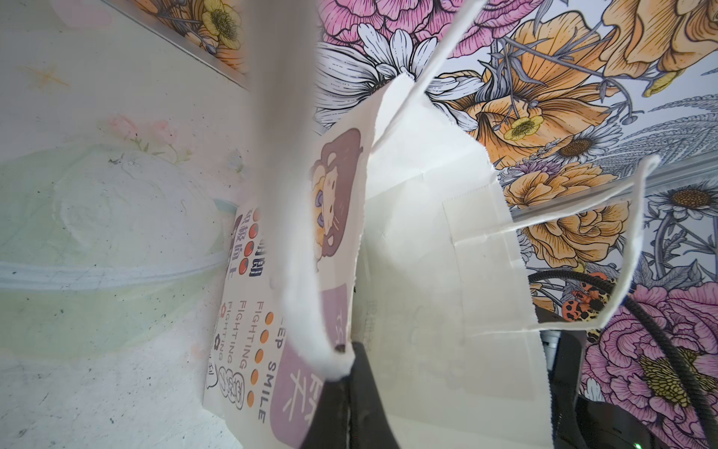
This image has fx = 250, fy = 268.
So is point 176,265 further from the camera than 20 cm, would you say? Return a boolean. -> True
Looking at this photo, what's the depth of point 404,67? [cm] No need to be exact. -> 40 cm
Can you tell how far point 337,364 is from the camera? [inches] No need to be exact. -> 3 in
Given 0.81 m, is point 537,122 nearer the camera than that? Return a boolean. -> True
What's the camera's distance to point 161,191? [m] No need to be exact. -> 0.29 m
